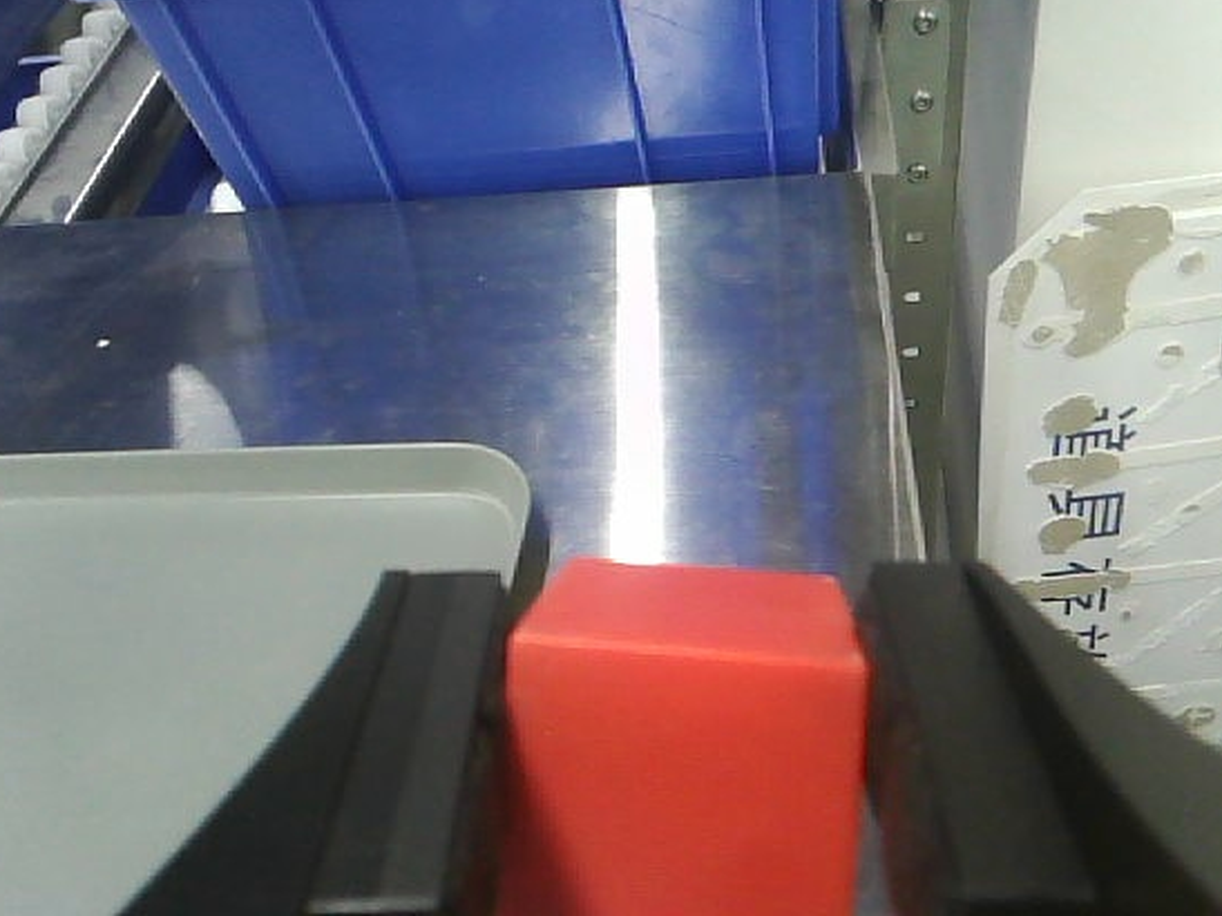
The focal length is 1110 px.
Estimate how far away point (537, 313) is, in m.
0.479
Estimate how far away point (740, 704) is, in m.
0.101
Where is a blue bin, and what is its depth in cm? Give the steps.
Location: (606, 12)
Edges: (135, 25), (836, 25)
Apparent size = 836 - 135 = 701 px
Actual size ≈ 31.6 cm
Distance from the camera = focal length · actual size / apparent size = 1110 · 31.6 / 701 = 50.0 cm
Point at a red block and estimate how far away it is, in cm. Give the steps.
Location: (686, 702)
Edges: (511, 736), (861, 746)
Apparent size = √((861 - 511)² + (746 - 736)²) = 350 px
Actual size ≈ 3.2 cm
Distance from the camera = focal length · actual size / apparent size = 1110 · 3.2 / 350 = 10.1 cm
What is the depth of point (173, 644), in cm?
36.1
